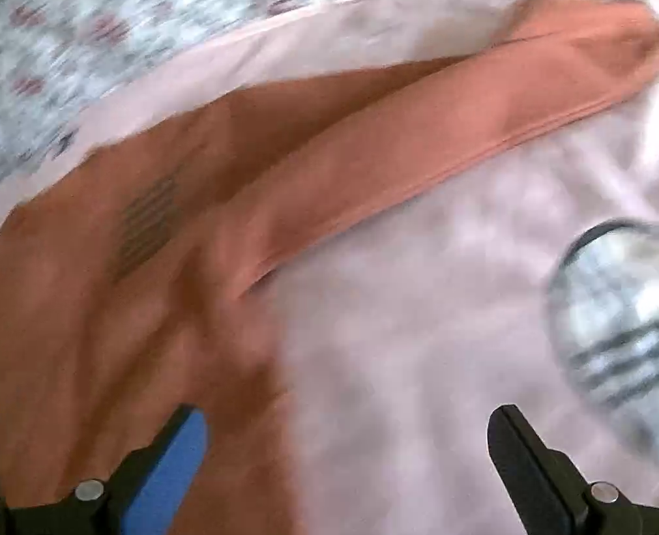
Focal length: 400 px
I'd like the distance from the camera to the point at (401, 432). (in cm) 15.9
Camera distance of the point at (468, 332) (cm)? 17.1
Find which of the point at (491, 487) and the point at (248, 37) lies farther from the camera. point at (248, 37)
